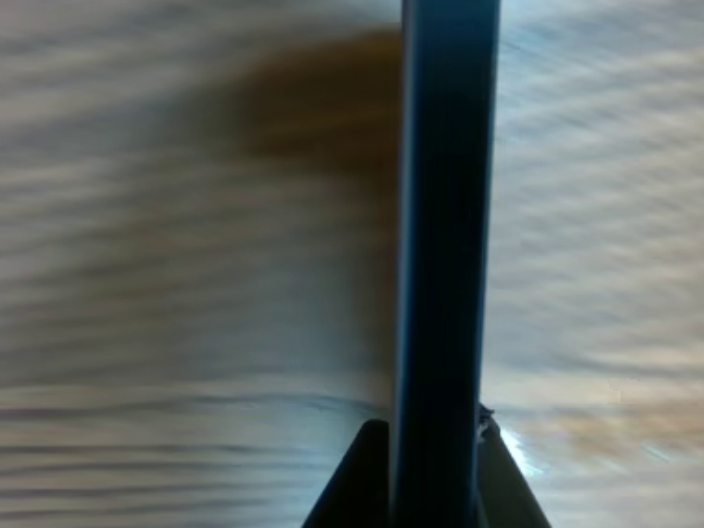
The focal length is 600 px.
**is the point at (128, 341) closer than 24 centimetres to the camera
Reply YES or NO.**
YES

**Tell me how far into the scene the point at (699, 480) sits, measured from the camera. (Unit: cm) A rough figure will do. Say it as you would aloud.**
sixteen centimetres

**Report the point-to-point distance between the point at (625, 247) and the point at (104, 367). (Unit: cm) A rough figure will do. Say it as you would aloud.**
thirteen centimetres

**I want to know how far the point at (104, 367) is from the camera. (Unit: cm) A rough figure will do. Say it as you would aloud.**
fifteen centimetres

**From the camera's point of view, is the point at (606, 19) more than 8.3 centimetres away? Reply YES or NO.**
YES

